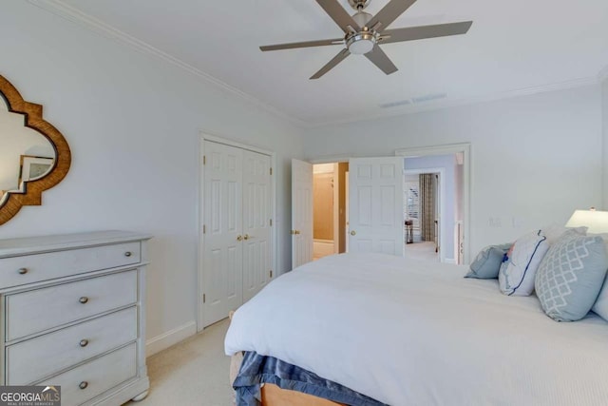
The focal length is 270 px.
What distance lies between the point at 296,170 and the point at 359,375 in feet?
10.5

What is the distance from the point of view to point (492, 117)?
337 centimetres

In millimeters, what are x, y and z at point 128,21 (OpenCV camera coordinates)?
(-1308, -1354, 2004)

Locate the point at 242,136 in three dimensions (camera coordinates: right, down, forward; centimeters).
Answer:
(-77, -84, 339)

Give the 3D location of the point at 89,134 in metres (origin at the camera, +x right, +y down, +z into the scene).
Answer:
(-1.59, -0.51, 1.99)

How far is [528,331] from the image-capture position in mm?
1094

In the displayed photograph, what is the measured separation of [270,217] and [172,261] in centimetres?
157

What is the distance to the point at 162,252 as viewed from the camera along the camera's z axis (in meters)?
2.47

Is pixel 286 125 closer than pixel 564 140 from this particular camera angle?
No

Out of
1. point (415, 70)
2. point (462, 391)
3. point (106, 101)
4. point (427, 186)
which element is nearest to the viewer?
point (462, 391)

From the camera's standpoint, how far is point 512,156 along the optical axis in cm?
326

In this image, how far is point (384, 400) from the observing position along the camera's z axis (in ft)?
3.73

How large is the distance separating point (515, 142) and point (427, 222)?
652cm

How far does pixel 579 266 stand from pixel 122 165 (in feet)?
9.57

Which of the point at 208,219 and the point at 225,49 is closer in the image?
the point at 225,49

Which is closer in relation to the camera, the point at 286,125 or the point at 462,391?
the point at 462,391

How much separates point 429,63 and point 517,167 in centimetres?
177

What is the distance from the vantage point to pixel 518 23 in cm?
199

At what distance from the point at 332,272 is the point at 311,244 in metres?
2.62

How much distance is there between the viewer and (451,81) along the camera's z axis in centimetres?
295

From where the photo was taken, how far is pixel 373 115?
405 cm

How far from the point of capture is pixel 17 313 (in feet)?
4.25

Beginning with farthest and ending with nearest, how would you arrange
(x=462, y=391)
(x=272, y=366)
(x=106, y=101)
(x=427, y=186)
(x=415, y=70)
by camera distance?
(x=427, y=186), (x=415, y=70), (x=106, y=101), (x=272, y=366), (x=462, y=391)
